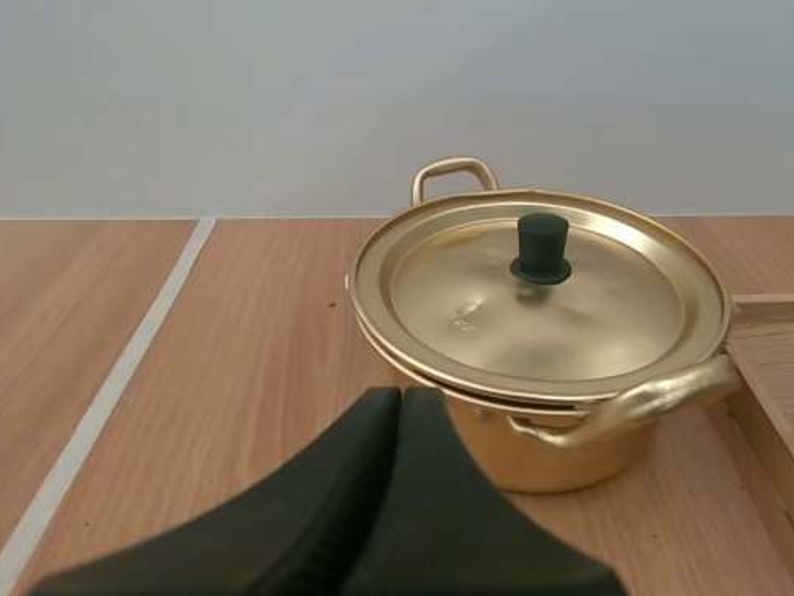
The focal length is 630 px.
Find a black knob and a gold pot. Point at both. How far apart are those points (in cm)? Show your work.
Black knob: at (539, 246), depth ≈ 27.2 cm
Gold pot: at (532, 341), depth ≈ 25.2 cm
Gap in the image plane ≈ 3.8 cm
Depth gap = 27.2 − 25.2 = 2.0 cm
Total distance = √(gap in the image plane² + depth gap²) = √(3.8² + 2.0²) = 4.3 cm
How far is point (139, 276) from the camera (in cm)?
41.1
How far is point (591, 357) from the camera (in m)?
0.246
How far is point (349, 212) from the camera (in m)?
0.489
